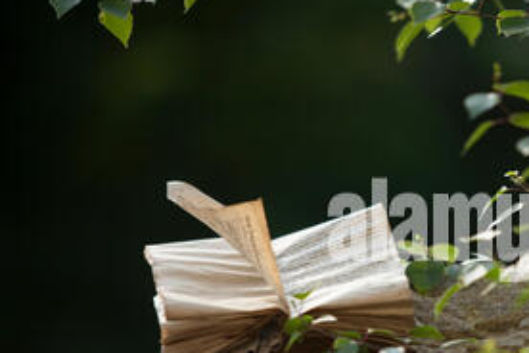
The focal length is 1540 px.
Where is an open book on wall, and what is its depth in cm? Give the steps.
Location: (269, 281)
Edges: (156, 296), (403, 265)
Size in pixels = sqrt((403 - 156)**2 + (296 - 265)**2) = 249 px
True size ~ 22.4 cm
Distance from the camera = focal length * true size / size in pixels = 1540 * 22.4 / 249 = 138.5 cm
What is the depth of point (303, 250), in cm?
151.7
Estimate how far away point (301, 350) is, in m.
1.385
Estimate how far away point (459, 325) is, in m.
1.491
